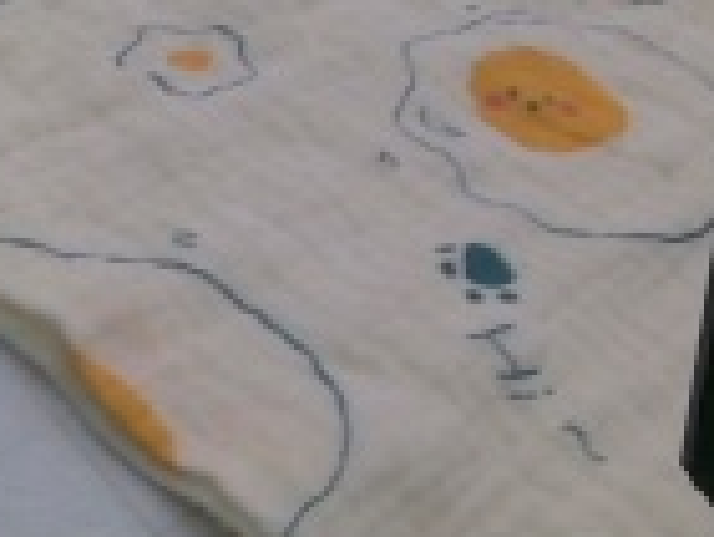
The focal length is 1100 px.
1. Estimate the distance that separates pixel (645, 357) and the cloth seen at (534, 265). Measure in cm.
Around 2.6 centimeters, point to point.
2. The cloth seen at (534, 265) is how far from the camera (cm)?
Close to 21.3 centimeters.
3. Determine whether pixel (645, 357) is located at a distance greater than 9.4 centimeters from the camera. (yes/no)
Yes
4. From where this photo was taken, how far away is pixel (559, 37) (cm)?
About 27.5 centimeters from the camera.
